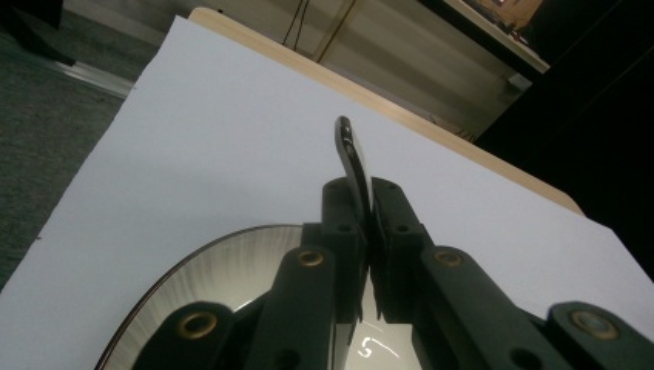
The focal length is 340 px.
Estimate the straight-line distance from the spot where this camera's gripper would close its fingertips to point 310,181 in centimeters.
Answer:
15.1

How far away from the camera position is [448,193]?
1.211 ft

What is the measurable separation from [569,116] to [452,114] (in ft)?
1.928

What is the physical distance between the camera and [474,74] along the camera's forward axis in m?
1.659

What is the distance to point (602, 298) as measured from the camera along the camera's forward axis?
0.415 m

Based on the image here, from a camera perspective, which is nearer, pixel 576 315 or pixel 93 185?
pixel 576 315

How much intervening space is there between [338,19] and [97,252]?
140.2cm

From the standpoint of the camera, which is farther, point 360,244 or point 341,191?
point 341,191

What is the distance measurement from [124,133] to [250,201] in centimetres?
8.6

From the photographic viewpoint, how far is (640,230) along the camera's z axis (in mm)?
1011

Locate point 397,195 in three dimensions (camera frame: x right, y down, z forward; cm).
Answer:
(2.1, 0.3, 9.7)

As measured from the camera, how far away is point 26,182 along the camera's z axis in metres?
0.746

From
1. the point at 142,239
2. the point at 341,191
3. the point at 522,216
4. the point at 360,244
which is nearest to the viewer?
the point at 360,244

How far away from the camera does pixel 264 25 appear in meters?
1.328

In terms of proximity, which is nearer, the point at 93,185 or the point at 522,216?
the point at 93,185

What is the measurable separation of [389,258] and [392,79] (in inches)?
64.89

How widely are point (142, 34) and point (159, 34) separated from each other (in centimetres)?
6.1

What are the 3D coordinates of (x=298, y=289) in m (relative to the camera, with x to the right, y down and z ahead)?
(-0.005, 0.019, 0.062)

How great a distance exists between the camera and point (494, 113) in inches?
73.53

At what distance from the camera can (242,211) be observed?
0.209m

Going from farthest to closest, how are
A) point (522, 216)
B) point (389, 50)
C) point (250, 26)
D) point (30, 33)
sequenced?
1. point (389, 50)
2. point (250, 26)
3. point (30, 33)
4. point (522, 216)

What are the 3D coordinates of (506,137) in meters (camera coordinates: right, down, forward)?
(0.801, -0.204, 1.470)

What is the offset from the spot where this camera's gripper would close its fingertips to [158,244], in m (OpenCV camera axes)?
(-0.097, 0.024, 0.058)

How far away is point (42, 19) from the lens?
100.5cm

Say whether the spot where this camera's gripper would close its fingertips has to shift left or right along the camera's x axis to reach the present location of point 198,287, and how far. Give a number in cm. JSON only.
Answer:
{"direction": "left", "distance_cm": 6.6}

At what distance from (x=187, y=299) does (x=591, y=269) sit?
0.536 meters

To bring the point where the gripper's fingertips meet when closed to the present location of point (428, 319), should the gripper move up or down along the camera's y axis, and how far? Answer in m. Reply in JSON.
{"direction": "down", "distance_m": 0.022}
